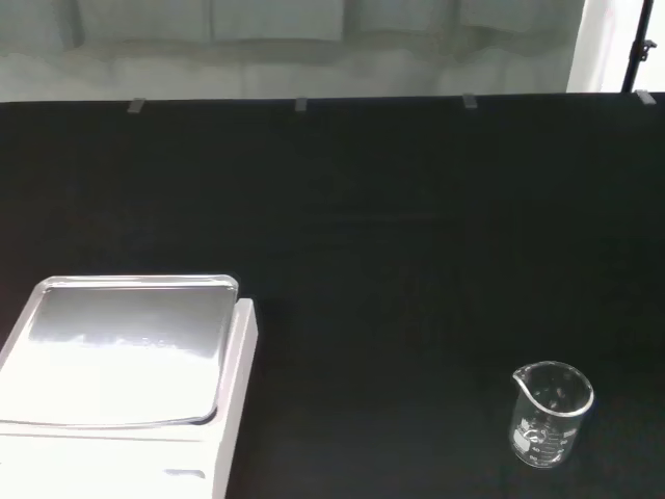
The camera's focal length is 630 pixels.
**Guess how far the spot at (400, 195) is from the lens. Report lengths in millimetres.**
roughly 824 millimetres

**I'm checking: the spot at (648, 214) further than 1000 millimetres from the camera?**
no

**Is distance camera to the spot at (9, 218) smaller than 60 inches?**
yes

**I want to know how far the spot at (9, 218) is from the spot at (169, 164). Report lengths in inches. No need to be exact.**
roughly 8 inches

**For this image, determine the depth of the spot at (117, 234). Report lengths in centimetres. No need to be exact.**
roughly 77 centimetres

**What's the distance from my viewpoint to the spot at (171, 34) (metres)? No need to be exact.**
roughly 1.04 metres

